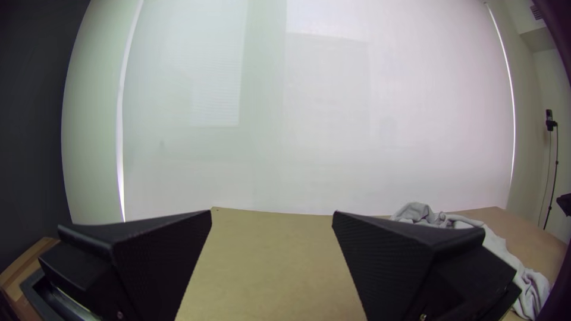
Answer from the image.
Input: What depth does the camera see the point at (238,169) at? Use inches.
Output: 22.6 inches
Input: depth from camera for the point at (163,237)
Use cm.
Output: 6.1 centimetres
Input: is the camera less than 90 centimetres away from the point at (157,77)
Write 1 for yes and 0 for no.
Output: 1
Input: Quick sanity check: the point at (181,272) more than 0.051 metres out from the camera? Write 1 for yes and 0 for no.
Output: 1
